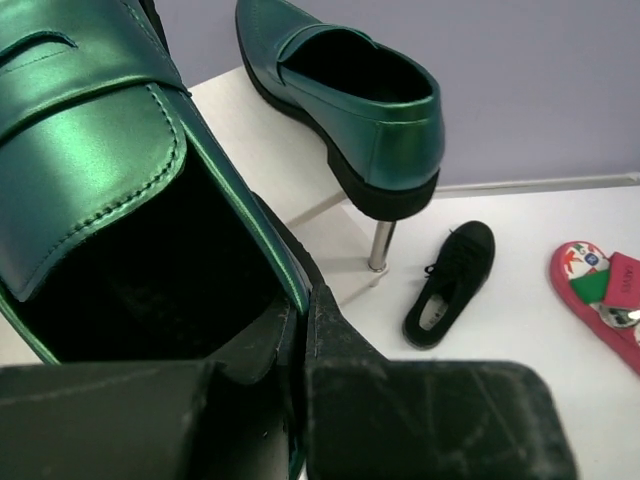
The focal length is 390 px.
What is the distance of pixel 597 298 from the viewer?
59.8 cm

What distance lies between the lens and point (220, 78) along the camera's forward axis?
1.329 ft

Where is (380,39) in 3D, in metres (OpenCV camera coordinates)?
(0.073, -0.260, 0.490)

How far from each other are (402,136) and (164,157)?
0.606 feet

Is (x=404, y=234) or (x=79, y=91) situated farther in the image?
(x=404, y=234)

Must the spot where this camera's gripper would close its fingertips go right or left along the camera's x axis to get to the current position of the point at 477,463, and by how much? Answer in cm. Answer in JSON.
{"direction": "right", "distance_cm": 1.8}

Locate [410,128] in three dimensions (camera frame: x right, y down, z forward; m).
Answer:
(0.056, -0.075, 0.251)

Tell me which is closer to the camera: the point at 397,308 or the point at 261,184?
the point at 261,184

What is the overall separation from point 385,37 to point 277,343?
0.50 m

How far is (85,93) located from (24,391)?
95mm

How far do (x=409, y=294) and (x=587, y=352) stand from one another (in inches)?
11.31

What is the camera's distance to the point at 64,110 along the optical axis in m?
0.10

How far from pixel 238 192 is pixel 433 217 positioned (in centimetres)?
66.7

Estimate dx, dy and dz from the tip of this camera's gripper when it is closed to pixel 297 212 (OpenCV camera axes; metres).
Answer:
(-0.015, -0.044, 0.174)

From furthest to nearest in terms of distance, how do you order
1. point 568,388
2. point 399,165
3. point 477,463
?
point 568,388 > point 399,165 > point 477,463

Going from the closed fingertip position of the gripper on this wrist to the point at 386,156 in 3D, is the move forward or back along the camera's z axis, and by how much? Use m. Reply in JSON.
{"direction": "forward", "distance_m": 0.119}

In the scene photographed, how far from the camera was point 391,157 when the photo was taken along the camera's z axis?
0.27 meters

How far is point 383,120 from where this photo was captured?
9.88 inches

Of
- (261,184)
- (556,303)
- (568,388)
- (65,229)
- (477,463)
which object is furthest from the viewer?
(556,303)

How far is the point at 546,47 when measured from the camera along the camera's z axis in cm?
51.9

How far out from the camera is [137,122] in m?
0.10

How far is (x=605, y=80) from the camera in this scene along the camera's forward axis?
1.888 feet

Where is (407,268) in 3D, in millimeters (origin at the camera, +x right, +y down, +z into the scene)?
(148, 40, 683)

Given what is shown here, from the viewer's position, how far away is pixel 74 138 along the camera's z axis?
101 mm

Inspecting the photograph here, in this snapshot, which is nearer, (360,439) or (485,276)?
(360,439)

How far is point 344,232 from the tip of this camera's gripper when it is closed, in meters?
0.50

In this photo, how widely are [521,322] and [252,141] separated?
0.52 meters
